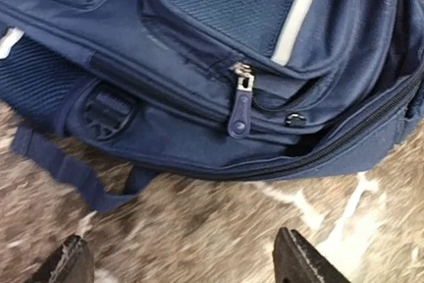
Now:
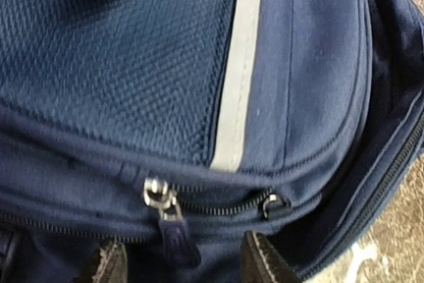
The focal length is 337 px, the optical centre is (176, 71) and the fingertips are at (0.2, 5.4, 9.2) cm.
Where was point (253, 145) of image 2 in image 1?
[295, 56]
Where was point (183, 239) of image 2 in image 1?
[246, 107]
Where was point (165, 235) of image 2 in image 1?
[237, 101]
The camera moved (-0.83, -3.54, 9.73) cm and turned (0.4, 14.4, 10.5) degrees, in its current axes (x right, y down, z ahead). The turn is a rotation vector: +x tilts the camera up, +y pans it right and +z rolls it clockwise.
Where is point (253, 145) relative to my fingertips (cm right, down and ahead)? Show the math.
In image 1: (295, 56)
Lens distortion: small
Without the rotation = (295, 56) rotated by (-0.4, -14.4, -10.5) degrees = (202, 46)
Parallax in y = 46 - 145 = -99 px
Pixels from centre = 46 - 71 = -25 px
Depth = (focal length * move down - pixels from centre * move ahead) / parallax = (337 * (-3.54) - (-25) * 9.73) / (-99) = (-1192.98 - (-243.25)) / (-99) = -949.73 / (-99) = 9.6 cm
Right of the camera ~ 2.3 cm
Down from the camera ~ 2.2 cm
Offset = (right, down, depth) - fingertips = (2.3, 2.2, 9.6) - (0.2, 5.4, 9.2) = (2.1, -3.2, 0.4) cm
Between the fingers? no
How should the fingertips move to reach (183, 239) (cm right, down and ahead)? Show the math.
In image 1: (246, 107)
Lens distortion: too large to triangulate
Estimated depth ~ 10.4 cm
Right of the camera ~ 0.2 cm
Down from the camera ~ 5.6 cm
Offset = (right, down, depth) - fingertips = (0.2, 5.6, 10.4) - (0.2, 5.4, 9.2) = (0.0, 0.2, 1.2) cm
Between the fingers? maybe
